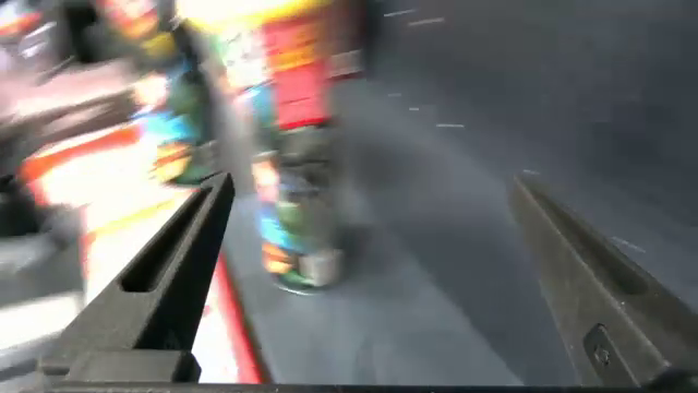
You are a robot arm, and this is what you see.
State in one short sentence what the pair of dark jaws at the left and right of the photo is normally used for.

They are used for gripping and holding objects.

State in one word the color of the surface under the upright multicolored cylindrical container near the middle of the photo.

Gray

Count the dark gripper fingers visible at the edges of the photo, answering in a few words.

Two gripper fingers

Straight-line distance, the standing can at [289, 164] to point [636, 358]?

around 18.1 cm

